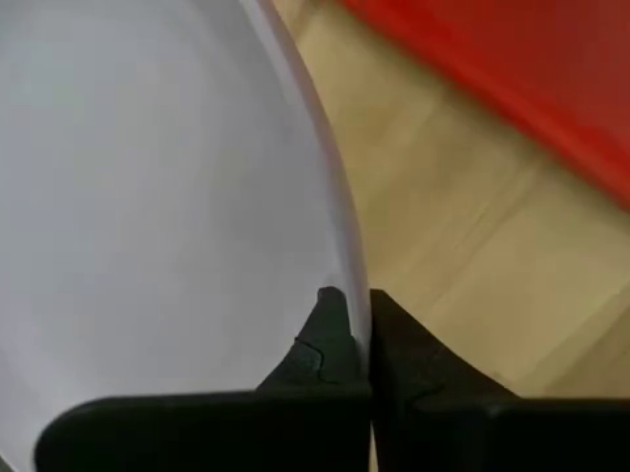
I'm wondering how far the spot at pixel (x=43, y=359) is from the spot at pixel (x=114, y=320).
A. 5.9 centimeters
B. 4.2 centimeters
B
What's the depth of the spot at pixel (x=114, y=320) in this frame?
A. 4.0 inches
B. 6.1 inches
B
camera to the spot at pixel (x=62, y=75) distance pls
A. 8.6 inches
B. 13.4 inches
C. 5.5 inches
C
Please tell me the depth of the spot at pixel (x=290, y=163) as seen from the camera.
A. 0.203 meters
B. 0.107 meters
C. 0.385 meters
B
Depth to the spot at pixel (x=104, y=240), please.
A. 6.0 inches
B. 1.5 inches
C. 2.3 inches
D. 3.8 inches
A
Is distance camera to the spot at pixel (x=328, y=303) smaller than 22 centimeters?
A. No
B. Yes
B
